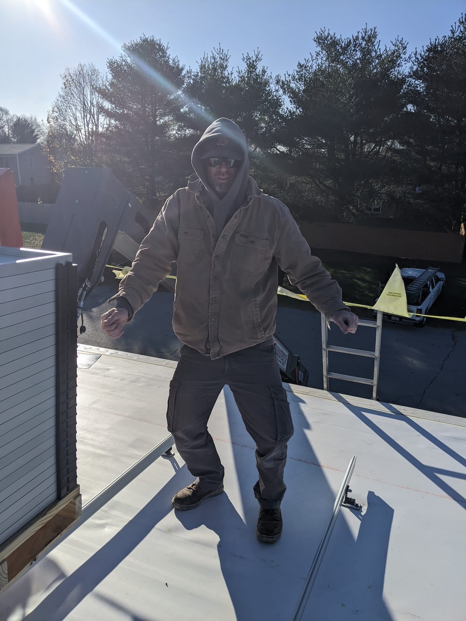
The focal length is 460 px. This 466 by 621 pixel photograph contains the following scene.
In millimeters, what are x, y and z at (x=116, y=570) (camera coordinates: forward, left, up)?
(2109, 534, -1196)

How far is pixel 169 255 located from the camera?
2.26 meters

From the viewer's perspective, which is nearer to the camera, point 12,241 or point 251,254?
point 251,254

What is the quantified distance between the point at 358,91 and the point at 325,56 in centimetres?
232

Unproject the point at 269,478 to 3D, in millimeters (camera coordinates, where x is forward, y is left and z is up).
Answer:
(2307, -184, -844)

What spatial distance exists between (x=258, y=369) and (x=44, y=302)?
1.02 metres

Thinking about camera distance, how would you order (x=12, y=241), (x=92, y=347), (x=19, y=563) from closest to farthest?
(x=19, y=563) → (x=12, y=241) → (x=92, y=347)

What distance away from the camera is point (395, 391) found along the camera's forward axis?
8.17m

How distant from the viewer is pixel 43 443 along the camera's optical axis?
1788mm

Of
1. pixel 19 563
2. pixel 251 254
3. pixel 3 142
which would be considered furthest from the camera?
pixel 3 142

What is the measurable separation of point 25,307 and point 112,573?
132cm

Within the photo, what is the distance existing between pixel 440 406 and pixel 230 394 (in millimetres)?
5018

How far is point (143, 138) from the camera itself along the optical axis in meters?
18.0

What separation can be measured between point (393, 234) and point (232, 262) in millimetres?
20184

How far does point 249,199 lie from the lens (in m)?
2.18

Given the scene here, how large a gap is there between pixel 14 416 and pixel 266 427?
3.67 ft

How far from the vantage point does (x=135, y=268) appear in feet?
7.31

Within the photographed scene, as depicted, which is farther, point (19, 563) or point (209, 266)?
point (209, 266)

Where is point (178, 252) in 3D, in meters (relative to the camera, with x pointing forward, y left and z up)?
(2.27, 0.27, 0.29)

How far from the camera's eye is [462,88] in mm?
16297

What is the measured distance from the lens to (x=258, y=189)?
231 cm

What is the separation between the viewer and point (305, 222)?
19031mm

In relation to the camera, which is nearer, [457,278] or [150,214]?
[150,214]
